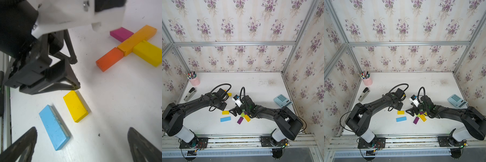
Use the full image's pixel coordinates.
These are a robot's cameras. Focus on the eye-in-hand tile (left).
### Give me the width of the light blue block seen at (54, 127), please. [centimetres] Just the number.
3.3

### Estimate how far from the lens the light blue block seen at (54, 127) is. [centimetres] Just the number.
18.4

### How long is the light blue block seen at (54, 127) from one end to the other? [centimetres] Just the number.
8.6

